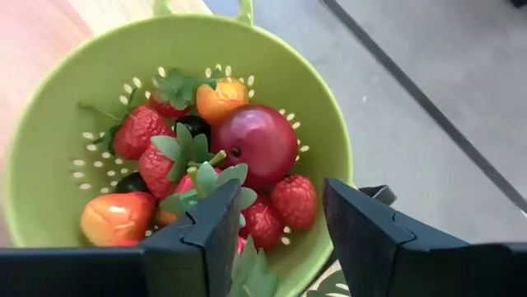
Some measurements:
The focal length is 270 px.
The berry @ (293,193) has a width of 2 cm.
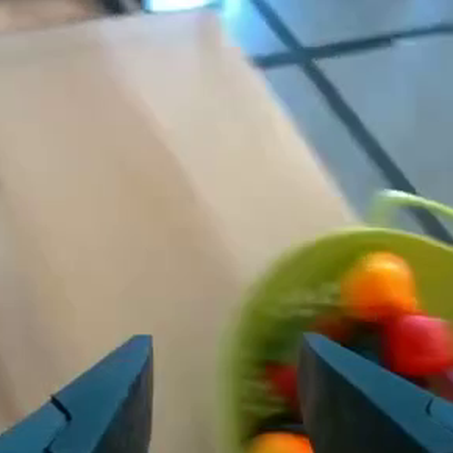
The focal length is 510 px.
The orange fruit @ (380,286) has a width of 3 cm.
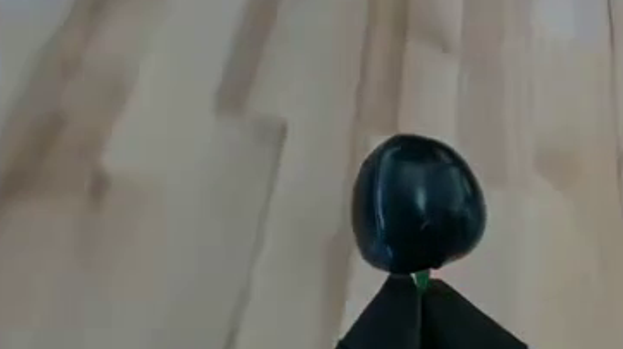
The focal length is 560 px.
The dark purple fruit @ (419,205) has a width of 2 cm.
